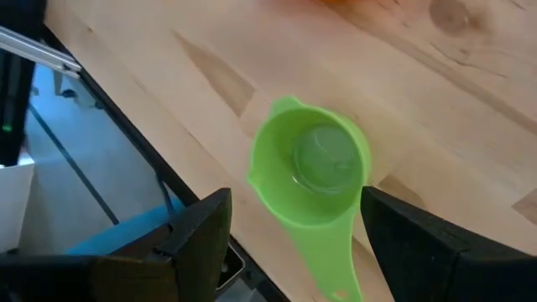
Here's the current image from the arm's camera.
Prompt: What's the spacing between the jaw tips and the large green plastic cup in millimetres? Leave out the unit.
Response: 113

